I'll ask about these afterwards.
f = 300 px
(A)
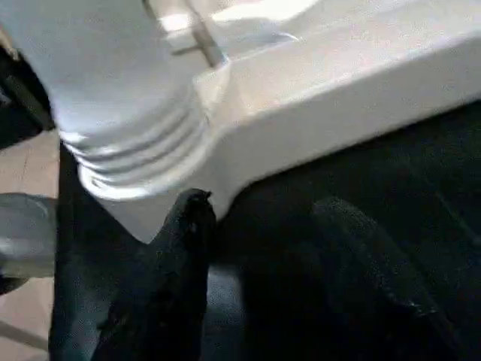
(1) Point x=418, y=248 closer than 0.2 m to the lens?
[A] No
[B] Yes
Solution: B
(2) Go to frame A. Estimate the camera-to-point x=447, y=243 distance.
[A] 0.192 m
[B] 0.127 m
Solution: B
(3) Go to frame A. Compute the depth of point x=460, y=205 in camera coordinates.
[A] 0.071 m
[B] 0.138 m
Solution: B
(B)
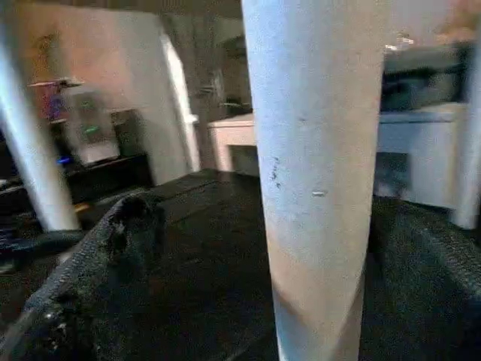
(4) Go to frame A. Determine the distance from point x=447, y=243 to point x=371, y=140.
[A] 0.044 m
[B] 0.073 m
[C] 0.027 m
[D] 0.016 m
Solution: B
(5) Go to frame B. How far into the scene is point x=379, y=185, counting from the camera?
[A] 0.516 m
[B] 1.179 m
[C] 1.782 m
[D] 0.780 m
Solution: D
